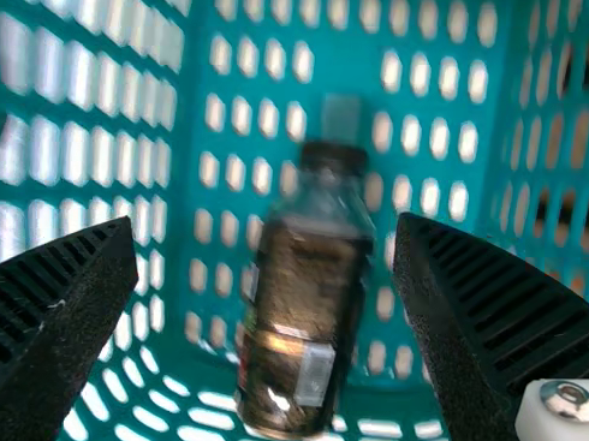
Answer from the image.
The overall length of the bottle at pixel x=307, y=292 works out to 16.1 centimetres.
The physical width of the bottle at pixel x=307, y=292 comes out to 5.9 centimetres.
A string stretched from the teal basket at pixel x=148, y=87 to the bottle at pixel x=307, y=292 would measure 14.0 centimetres.
Looking through the camera, the teal basket at pixel x=148, y=87 is about 25.4 centimetres away.
The picture puts the cap at pixel x=346, y=160 at a depth of 24.8 centimetres.
